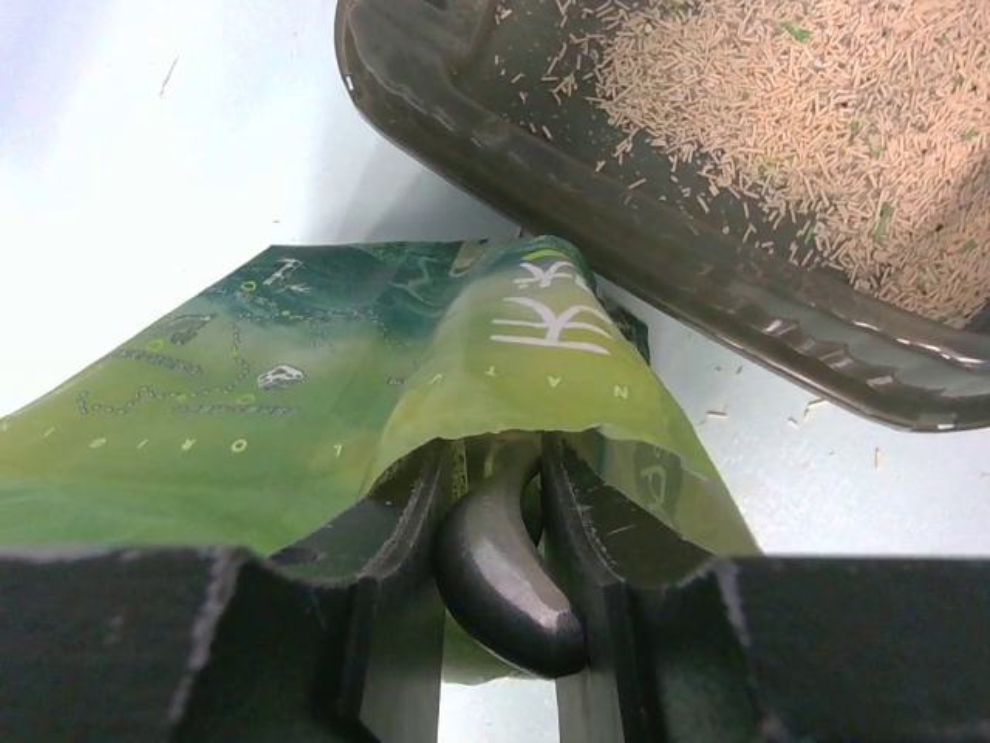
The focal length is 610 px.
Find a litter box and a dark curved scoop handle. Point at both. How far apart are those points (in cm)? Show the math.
Litter box: pixel (621, 232), depth ≈ 24.0 cm
Dark curved scoop handle: pixel (511, 573), depth ≈ 9.4 cm
Difference in the image plane ≈ 9.9 cm
Depth difference = 24.0 − 9.4 = 14.6 cm
Total distance = √(difference in the image plane² + depth difference²) = √(9.9² + 14.6²) = 17.6 cm
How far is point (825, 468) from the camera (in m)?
0.31
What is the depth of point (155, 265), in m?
0.39
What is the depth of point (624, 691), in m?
0.06
